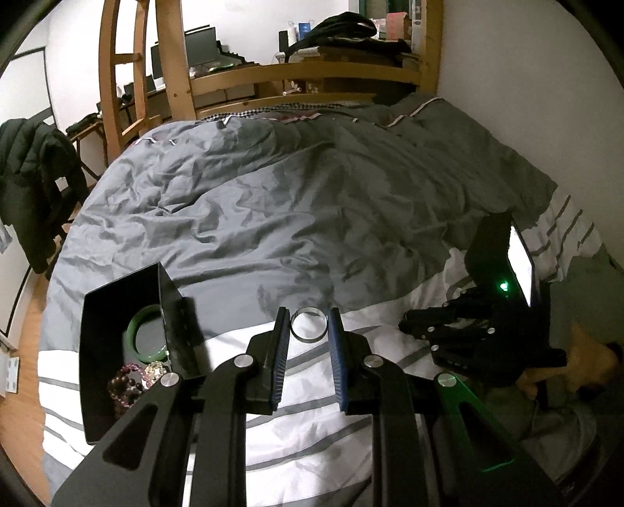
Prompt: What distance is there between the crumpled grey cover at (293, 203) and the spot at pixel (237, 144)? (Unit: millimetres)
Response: 163

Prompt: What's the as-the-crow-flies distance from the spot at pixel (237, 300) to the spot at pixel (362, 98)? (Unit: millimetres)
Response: 967

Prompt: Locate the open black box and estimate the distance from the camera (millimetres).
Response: (116, 288), 205 mm

